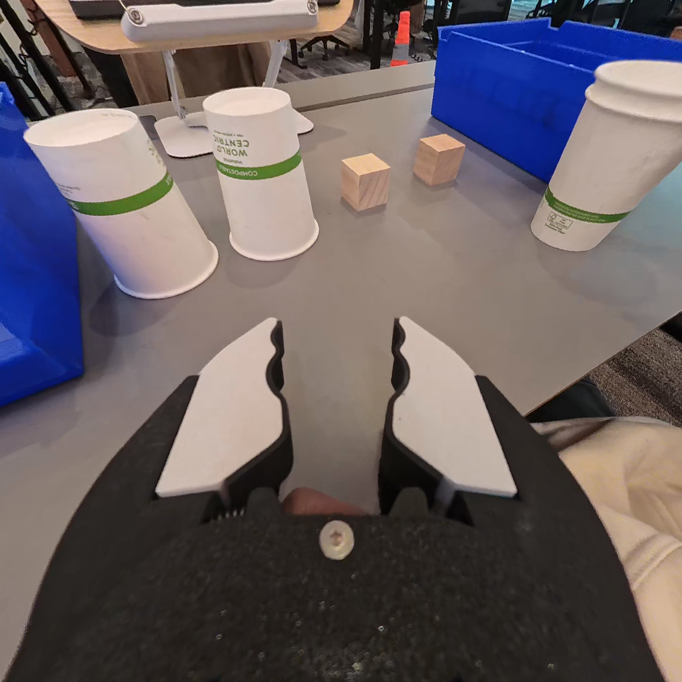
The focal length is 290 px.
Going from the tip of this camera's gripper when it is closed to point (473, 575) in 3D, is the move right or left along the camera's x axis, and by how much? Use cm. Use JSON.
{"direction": "right", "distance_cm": 2.2}

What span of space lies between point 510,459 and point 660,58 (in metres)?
0.605

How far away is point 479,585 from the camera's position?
0.144ft

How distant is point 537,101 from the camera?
0.324 meters

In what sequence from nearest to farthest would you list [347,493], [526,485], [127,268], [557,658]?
[557,658] < [526,485] < [347,493] < [127,268]

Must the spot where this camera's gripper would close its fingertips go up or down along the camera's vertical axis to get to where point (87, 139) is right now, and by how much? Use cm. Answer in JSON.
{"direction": "up", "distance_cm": 10.7}

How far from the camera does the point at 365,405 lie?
18.5 centimetres

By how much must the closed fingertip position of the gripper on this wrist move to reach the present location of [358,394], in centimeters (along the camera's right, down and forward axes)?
(1.3, 4.5, 4.7)

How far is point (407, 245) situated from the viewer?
28.3 cm

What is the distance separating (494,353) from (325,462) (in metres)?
0.142

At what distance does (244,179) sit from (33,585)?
26.2 cm

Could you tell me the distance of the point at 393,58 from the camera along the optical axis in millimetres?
1503

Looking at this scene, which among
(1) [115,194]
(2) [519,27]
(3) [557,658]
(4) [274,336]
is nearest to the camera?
(3) [557,658]

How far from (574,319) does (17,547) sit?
1.229 ft

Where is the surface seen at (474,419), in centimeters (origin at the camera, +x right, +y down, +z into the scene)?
(3.5, 2.1, 7.6)

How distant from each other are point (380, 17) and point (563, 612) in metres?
3.381

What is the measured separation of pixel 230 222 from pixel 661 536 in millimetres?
362

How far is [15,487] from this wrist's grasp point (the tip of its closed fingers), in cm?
20.0

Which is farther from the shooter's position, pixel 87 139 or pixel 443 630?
pixel 87 139

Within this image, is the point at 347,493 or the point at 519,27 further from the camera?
the point at 519,27

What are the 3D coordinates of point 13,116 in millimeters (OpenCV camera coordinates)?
(-280, -191, 244)

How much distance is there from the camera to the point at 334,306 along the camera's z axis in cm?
23.6

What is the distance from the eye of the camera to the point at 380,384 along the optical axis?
19.4cm

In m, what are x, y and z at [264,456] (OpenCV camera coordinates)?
(-0.018, 0.027, 0.067)

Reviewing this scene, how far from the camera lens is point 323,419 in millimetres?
180

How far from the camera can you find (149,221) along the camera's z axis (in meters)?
0.203

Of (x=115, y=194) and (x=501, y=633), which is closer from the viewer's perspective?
(x=501, y=633)
